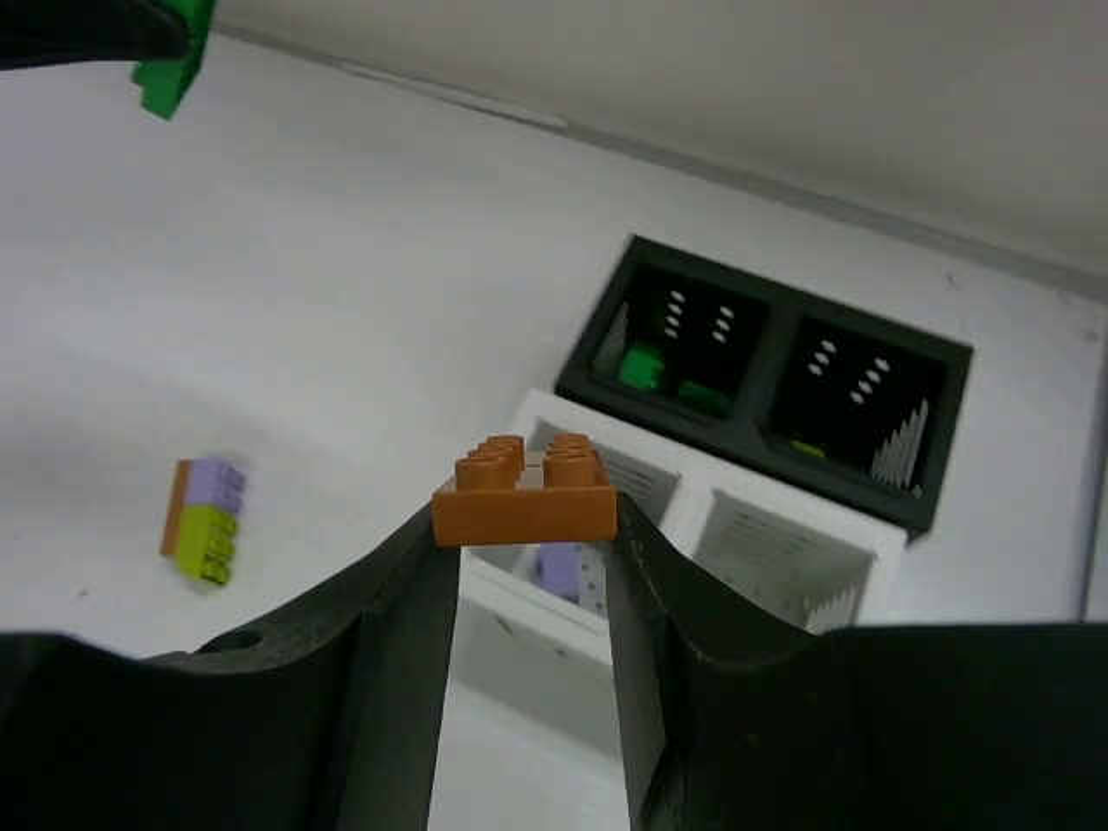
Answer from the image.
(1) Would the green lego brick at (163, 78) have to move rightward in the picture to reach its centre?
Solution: Yes.
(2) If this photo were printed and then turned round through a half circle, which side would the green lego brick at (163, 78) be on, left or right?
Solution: Right.
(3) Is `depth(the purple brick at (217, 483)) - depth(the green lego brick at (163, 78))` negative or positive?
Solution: Positive.
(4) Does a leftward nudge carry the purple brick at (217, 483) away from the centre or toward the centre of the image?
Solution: Away from the centre.
